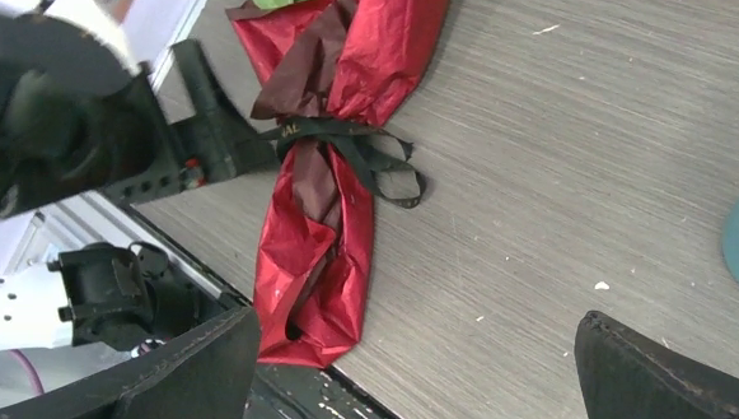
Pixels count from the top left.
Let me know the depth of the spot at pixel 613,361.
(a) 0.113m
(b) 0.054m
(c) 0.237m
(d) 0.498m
a
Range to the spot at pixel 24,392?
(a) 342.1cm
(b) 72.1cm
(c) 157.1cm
b
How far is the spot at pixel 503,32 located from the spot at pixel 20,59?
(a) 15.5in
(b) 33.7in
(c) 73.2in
a
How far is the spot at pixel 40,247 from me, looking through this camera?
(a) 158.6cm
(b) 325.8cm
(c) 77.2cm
c
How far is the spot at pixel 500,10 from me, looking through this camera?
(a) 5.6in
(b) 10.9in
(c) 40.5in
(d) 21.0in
d
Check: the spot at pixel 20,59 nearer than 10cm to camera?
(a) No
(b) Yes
a
